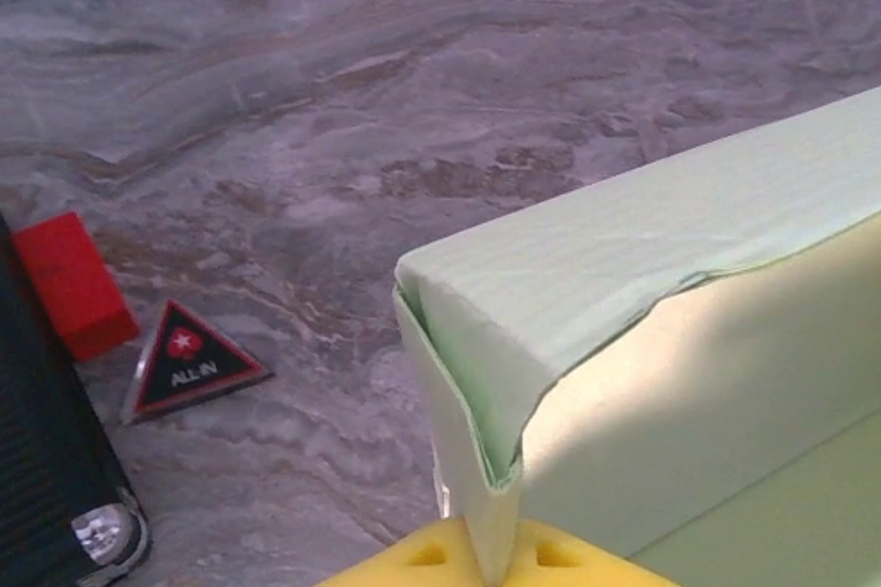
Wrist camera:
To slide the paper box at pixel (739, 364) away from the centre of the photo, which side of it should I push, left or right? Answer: left
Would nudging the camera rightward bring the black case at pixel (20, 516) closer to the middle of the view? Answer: no
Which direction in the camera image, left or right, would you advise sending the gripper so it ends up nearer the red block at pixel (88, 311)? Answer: left
